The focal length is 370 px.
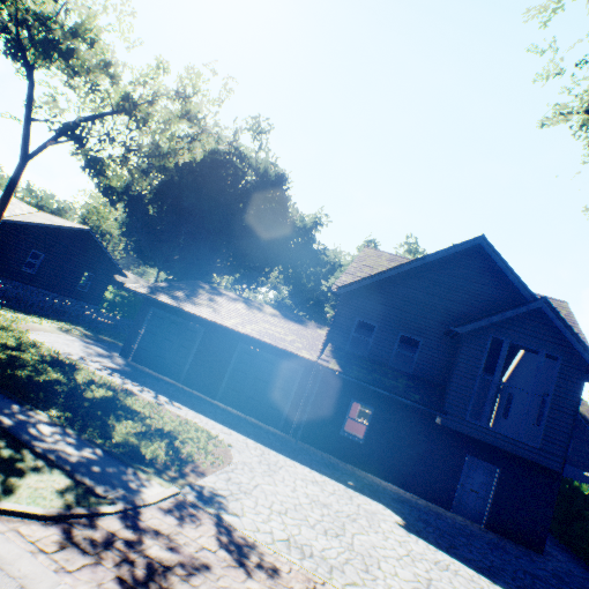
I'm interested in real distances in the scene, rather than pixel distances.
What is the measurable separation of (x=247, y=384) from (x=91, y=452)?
419 inches

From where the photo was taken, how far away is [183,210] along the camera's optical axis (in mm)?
41912

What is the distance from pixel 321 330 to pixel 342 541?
13.5 meters

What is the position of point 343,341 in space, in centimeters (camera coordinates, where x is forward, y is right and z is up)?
(1716, 225, -214)

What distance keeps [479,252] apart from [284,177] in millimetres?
33919

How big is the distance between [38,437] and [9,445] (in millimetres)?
706

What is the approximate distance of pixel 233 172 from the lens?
148 ft

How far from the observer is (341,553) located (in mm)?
7548

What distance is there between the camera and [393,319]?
16.9m

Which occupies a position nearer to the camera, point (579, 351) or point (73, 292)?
point (579, 351)

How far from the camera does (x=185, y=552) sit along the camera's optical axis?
5447 mm

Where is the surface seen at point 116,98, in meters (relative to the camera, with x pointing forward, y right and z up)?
(20.52, -10.11, 11.10)

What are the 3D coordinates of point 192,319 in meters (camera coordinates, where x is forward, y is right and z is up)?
(19.11, -5.32, -1.27)

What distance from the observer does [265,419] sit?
17.1 meters

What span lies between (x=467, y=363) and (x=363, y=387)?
14.3 feet

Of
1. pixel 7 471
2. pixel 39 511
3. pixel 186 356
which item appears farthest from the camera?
pixel 186 356

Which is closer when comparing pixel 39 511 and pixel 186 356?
pixel 39 511

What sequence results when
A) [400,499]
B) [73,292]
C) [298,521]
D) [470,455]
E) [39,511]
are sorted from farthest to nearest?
[73,292] → [470,455] → [400,499] → [298,521] → [39,511]

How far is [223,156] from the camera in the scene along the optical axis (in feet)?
141

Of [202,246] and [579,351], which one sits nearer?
[579,351]

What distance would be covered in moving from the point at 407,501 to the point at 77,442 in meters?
11.4

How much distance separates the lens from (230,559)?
18.9 ft

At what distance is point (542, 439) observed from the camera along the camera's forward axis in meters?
13.6
